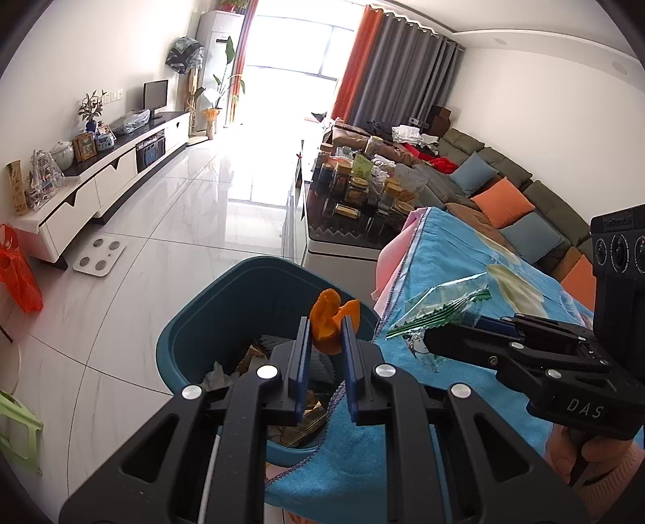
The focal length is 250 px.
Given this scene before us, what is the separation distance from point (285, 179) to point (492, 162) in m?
2.003

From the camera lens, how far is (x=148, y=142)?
4.545ft

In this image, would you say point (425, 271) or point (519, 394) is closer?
point (519, 394)

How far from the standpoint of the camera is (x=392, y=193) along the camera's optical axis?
39.22 inches

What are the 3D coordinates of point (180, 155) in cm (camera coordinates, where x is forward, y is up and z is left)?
(204.4, 106.7, 146.9)

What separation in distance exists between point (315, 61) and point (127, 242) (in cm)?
345.5

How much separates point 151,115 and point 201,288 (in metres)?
1.925

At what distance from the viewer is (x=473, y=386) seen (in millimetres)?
162

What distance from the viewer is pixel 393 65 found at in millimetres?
2598

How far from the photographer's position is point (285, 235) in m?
1.514

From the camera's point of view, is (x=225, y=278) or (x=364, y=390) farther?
(x=225, y=278)

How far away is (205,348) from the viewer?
0.255m

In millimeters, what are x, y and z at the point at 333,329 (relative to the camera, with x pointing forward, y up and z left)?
(110, -32, -4)

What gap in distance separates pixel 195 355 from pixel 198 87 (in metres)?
3.137

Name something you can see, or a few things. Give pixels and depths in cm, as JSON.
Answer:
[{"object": "orange peel", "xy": [329, 321], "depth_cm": 11.3}, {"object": "open blue bin", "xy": [194, 323], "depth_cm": 22.2}]

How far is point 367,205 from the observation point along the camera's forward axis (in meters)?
1.057

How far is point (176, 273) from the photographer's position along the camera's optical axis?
3.399 ft

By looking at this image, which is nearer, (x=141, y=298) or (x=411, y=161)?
(x=141, y=298)
